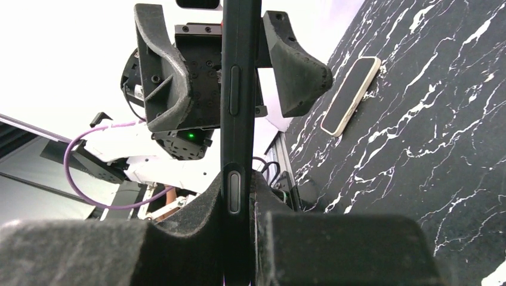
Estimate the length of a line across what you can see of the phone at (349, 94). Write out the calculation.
True span ~ 15.3 cm
Edges: (327, 133), (371, 57)
Span in the image = sqrt((371 - 327)**2 + (133 - 57)**2) = 88 px
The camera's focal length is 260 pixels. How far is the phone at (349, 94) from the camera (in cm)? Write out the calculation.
Distance = focal length * true span / span in the image = 260 * 15.3 / 88 = 45.2 cm
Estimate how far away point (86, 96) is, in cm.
72.6
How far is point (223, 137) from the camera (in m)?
0.097
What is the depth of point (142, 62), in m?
0.195
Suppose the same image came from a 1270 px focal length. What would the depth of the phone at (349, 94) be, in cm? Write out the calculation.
Distance = focal length * true span / span in the image = 1270 * 15.3 / 88 = 220.8 cm
